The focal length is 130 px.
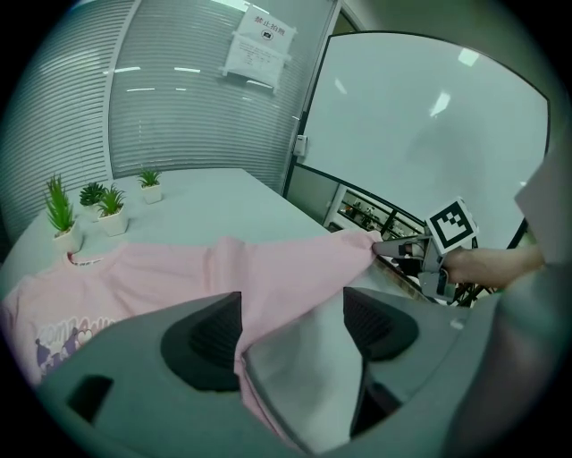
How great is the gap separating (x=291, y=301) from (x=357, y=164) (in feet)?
2.099

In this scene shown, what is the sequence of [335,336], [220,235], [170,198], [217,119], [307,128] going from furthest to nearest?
[307,128] → [217,119] → [170,198] → [220,235] → [335,336]

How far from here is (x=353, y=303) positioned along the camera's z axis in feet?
0.240

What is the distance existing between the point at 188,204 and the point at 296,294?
13.02 inches

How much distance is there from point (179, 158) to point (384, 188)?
0.991 m

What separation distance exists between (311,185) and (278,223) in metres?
1.111

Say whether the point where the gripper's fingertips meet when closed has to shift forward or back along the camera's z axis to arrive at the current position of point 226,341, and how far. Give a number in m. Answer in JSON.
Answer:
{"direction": "back", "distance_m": 0.049}

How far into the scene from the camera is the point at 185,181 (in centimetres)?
40.9

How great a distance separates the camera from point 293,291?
7.15 inches

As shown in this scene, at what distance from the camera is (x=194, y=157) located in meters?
0.574

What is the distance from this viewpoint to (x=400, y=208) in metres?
0.482

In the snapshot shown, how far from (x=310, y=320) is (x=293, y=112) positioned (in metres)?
1.079

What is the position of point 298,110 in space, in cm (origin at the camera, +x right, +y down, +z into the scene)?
(5.6, -80.3, 76.0)

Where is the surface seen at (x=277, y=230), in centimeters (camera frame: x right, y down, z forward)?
(-2.7, 0.8, 29.6)

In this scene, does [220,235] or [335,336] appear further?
[220,235]

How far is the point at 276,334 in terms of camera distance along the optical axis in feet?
0.421

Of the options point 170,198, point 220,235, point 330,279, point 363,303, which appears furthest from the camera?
point 170,198

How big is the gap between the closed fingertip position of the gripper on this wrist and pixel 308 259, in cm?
13.4

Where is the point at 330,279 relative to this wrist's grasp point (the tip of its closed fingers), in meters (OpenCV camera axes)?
(0.059, 0.035, 0.102)

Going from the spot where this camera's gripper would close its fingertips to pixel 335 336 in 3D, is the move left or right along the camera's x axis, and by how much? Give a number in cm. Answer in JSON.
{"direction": "right", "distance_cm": 4.9}

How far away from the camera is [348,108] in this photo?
49.7 centimetres

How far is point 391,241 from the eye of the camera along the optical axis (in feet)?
0.711

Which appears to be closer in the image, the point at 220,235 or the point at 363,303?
the point at 363,303

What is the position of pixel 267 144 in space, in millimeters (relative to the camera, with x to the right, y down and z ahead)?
(-146, -540, 798)

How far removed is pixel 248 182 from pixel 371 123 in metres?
0.601

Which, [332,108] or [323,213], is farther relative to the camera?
[323,213]

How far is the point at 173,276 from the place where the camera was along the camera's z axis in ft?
0.417
